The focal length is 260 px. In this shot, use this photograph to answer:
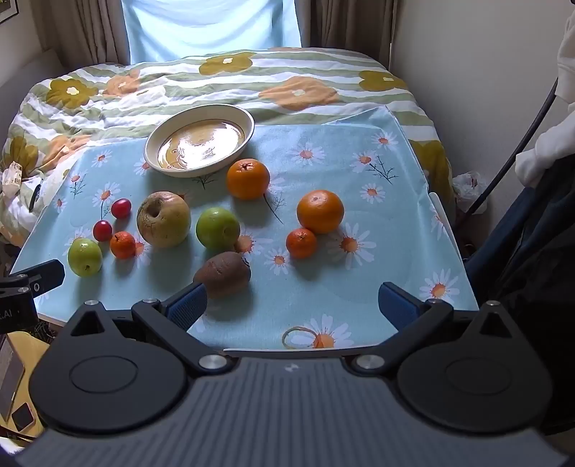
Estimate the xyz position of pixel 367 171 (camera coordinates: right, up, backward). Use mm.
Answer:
(124, 80, -416)

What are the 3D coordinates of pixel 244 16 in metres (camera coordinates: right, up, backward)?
(-0.277, 1.250, -1.274)

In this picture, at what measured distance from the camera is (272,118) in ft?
2.673

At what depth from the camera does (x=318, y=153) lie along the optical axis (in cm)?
44.1

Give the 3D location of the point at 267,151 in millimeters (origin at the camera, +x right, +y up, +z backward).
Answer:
(-39, 119, -446)

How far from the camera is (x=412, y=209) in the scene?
1.205 feet

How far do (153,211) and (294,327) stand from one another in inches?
8.56

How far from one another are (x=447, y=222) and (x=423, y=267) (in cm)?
6.6

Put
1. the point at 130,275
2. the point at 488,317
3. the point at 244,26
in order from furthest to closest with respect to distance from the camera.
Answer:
1. the point at 244,26
2. the point at 130,275
3. the point at 488,317

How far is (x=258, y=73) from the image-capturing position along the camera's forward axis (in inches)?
40.39

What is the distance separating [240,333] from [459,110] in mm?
1052

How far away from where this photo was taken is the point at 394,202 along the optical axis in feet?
1.238

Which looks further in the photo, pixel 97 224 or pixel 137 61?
pixel 137 61

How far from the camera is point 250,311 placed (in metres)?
0.285

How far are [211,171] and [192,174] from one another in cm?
3.1

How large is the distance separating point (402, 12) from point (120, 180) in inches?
58.70

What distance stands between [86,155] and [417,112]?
98.0 cm

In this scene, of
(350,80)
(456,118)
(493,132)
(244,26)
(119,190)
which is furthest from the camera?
(244,26)

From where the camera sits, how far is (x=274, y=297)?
29.5 centimetres

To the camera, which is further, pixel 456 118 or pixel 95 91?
pixel 95 91

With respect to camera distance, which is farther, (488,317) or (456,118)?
(456,118)

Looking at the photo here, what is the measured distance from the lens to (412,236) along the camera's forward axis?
341 millimetres

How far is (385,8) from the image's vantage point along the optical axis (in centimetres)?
106.2
